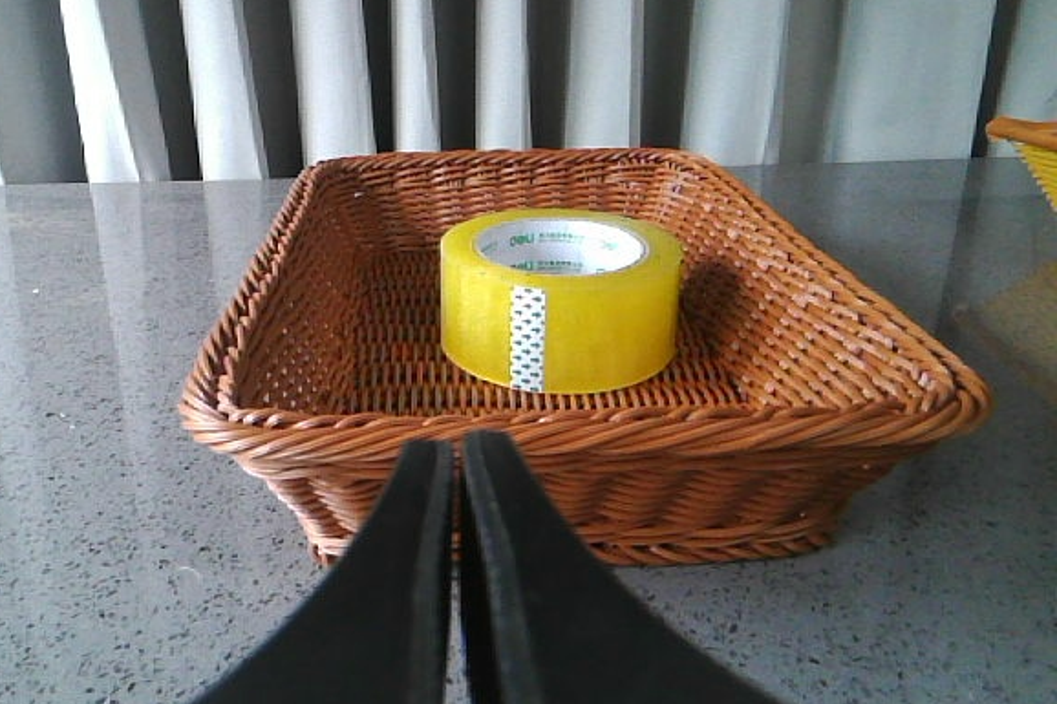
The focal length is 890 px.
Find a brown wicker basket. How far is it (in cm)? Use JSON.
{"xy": [798, 386], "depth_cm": 34.6}
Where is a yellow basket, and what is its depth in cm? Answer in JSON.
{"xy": [1030, 134], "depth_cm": 58.1}
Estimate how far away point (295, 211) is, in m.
0.454
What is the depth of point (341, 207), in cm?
53.2
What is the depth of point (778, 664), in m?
0.255
